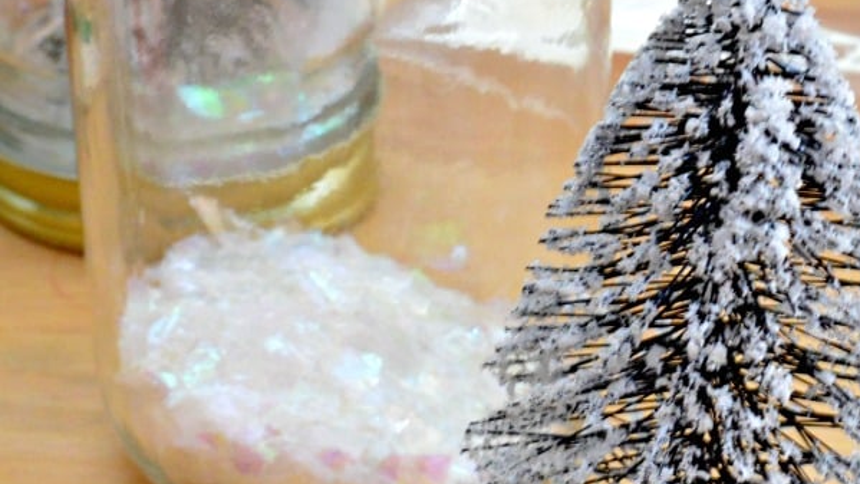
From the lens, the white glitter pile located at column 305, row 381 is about 42.2 cm away.
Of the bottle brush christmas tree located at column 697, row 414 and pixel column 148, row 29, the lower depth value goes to the bottle brush christmas tree located at column 697, row 414.
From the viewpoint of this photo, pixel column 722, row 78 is 31.8 cm away.
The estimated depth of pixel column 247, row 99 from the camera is 46.3 cm.
